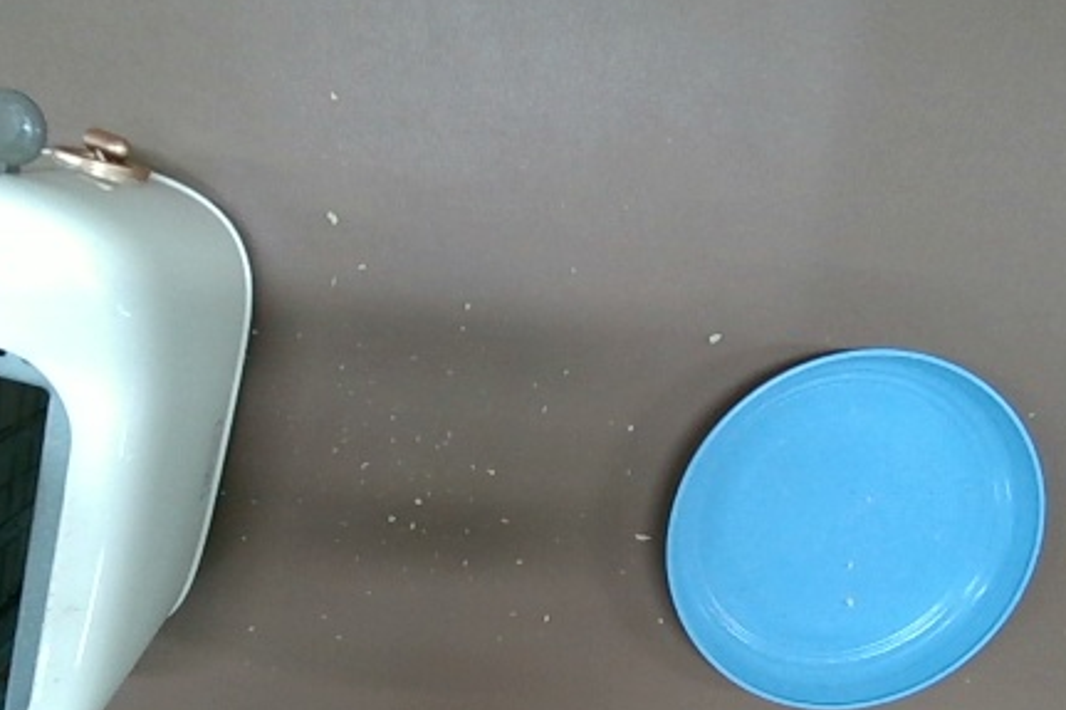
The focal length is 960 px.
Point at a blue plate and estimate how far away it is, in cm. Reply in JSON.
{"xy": [854, 530], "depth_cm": 51.1}
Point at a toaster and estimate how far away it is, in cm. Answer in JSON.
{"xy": [63, 290], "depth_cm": 30.2}
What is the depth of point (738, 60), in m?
0.446
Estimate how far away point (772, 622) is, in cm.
52.1
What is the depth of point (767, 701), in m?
0.545
